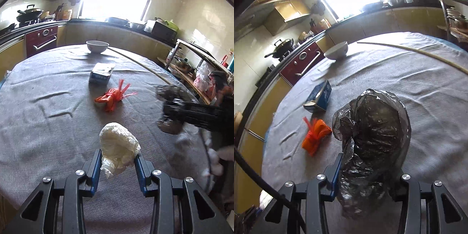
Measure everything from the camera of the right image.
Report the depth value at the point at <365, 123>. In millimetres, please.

approximately 95 millimetres

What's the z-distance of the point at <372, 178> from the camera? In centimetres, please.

approximately 8.2 centimetres

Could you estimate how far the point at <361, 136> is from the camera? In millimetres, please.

approximately 96 millimetres

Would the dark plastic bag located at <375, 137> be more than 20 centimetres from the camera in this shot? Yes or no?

no

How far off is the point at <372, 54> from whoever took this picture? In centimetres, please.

approximately 33.2 centimetres

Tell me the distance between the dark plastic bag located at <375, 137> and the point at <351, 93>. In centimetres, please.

approximately 17.3 centimetres

